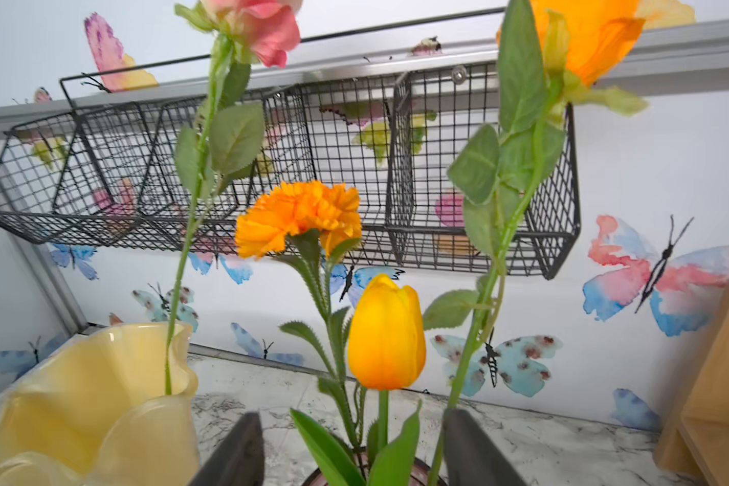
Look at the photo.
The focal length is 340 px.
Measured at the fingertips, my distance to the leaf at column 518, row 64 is 16.3 centimeters.
